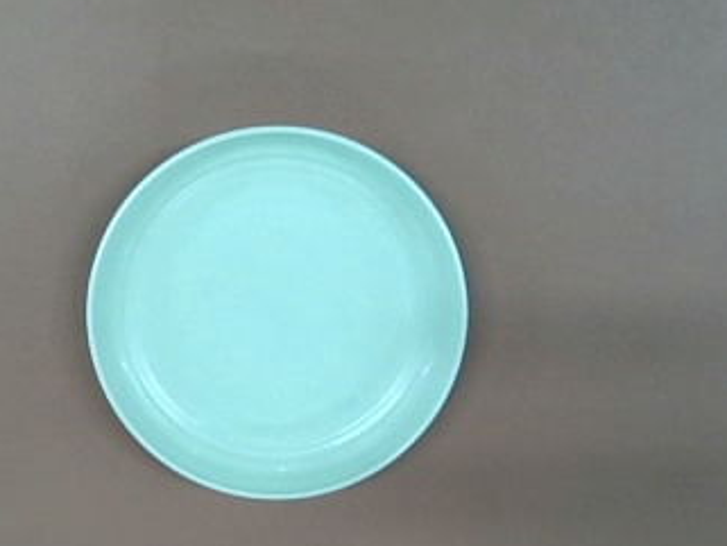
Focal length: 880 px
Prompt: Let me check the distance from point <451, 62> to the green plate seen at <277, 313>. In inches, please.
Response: roughly 6.2 in

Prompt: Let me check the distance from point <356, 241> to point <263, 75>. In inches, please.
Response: roughly 3.8 in

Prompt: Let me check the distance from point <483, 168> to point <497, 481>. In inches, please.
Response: roughly 6.9 in

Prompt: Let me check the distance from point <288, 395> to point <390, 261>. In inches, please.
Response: roughly 3.6 in

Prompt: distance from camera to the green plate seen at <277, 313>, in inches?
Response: roughly 18.8 in

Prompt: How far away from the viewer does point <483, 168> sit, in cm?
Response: roughly 48.1 cm

